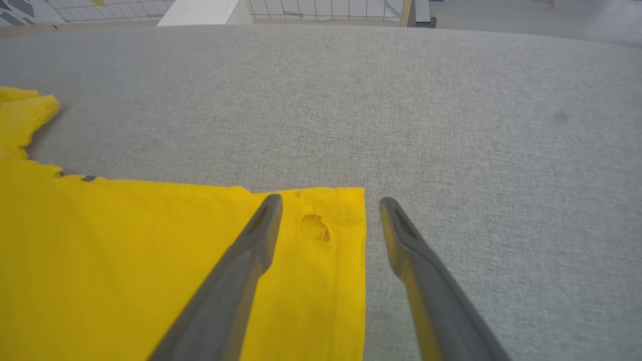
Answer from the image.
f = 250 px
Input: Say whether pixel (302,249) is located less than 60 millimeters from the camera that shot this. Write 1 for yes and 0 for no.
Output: 0
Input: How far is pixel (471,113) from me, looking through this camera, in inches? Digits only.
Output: 7.5
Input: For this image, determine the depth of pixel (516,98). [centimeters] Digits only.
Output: 19.4
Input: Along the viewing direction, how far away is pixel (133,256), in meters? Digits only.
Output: 0.159
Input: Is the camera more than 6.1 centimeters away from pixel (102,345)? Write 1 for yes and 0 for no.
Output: 1
